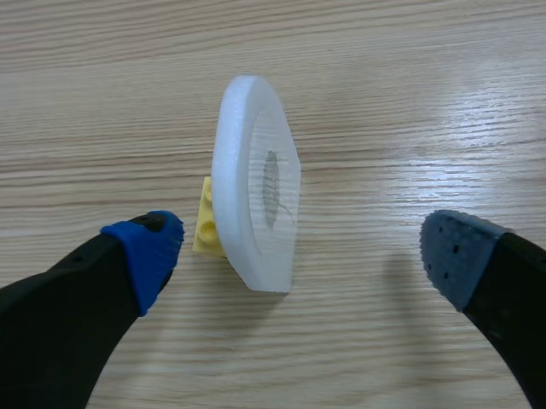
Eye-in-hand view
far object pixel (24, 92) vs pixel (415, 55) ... Pixel (24, 92).
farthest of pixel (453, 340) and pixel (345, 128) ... Pixel (345, 128).
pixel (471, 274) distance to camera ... 90mm.
